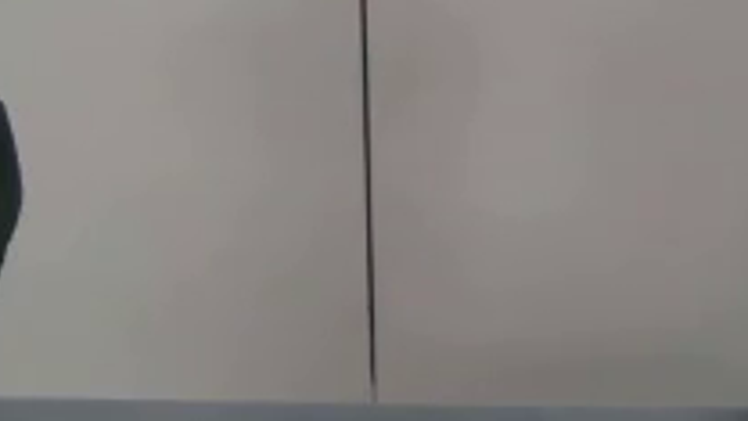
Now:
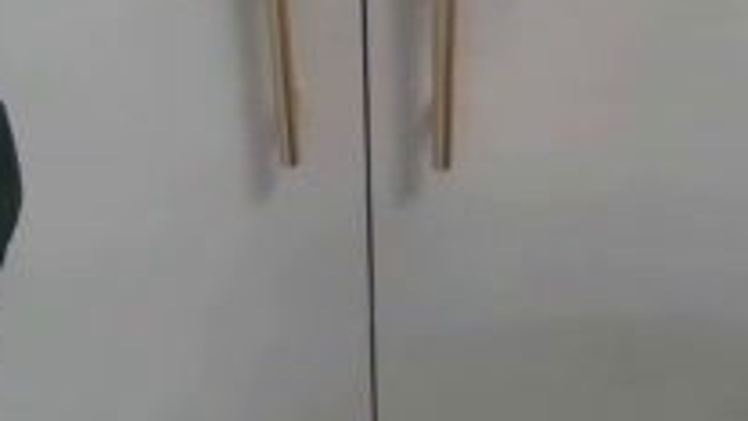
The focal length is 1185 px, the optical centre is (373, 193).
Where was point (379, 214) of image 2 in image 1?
out of view
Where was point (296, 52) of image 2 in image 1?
out of view
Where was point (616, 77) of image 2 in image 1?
out of view
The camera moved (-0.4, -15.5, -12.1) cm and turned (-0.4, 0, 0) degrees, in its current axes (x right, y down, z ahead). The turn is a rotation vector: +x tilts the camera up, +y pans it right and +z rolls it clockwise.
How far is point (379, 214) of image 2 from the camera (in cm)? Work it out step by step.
In image 1: out of view, so can't triangulate
Depth ≈ 60.9 cm
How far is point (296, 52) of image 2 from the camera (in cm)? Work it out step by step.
In image 1: out of view, so can't triangulate
Depth ≈ 54.3 cm
